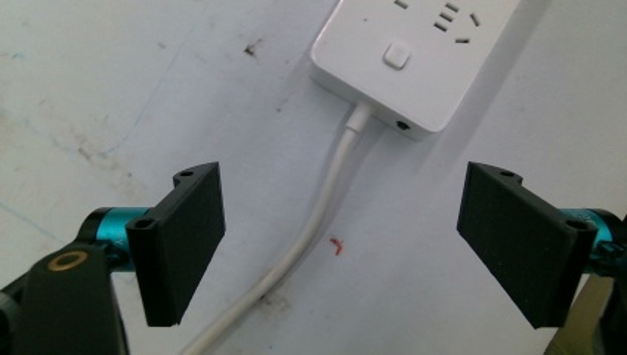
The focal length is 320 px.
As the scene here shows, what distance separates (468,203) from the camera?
4.23 inches

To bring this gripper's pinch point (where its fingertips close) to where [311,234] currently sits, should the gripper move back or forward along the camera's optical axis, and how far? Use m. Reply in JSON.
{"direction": "forward", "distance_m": 0.086}

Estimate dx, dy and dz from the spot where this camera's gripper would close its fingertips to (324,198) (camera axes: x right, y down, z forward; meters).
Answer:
(-0.003, 0.006, 0.084)

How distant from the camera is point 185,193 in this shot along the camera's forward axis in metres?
0.083

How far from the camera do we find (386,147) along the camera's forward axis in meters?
0.204

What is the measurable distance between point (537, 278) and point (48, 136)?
0.879 ft

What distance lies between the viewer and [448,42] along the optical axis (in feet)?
0.579

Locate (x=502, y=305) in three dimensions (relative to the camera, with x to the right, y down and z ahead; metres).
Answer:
(0.118, 0.080, 0.200)

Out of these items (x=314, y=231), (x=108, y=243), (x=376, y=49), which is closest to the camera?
(x=108, y=243)

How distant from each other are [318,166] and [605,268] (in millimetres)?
150

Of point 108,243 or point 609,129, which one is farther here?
point 609,129

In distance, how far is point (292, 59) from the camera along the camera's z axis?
207mm

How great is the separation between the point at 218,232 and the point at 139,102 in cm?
14.8

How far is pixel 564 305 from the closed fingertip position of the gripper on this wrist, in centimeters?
6.6

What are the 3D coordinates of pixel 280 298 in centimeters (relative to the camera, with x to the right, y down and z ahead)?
(-2.1, 7.6, 20.2)

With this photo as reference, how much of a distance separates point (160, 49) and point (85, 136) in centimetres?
7.5

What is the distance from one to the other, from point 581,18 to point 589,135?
0.075 meters

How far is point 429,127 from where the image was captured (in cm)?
17.5

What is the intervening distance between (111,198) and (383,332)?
194mm

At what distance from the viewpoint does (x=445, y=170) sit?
203 millimetres

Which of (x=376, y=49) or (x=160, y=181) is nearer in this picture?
(x=376, y=49)

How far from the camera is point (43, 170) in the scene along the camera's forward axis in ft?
0.682

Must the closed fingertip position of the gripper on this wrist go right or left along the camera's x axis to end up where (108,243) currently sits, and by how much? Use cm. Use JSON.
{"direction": "left", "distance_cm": 5.8}

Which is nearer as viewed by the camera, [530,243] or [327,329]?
[530,243]

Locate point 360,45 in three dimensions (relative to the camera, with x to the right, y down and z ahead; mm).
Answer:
(26, -73, 176)

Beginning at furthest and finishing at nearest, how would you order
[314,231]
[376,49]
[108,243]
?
1. [314,231]
2. [376,49]
3. [108,243]

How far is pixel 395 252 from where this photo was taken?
0.663 ft
